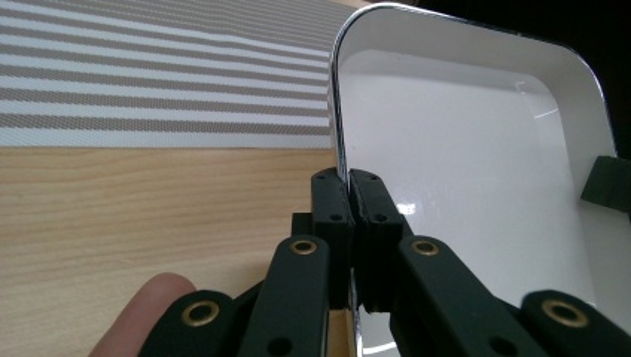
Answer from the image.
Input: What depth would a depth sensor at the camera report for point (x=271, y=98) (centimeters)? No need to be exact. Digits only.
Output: 27
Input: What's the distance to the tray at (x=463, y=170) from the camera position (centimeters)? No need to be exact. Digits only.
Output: 17
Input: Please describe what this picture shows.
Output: A black gripper is closed around the rim of a white tray above a light wooden surface, with a striped placemat lying nearby and a fingertip visible near the bottom edge.
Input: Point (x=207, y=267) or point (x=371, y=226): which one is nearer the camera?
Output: point (x=371, y=226)
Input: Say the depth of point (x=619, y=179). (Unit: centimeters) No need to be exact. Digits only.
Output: 16
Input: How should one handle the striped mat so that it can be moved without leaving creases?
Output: Lift it gently by its edges and keep it flat while moving it.
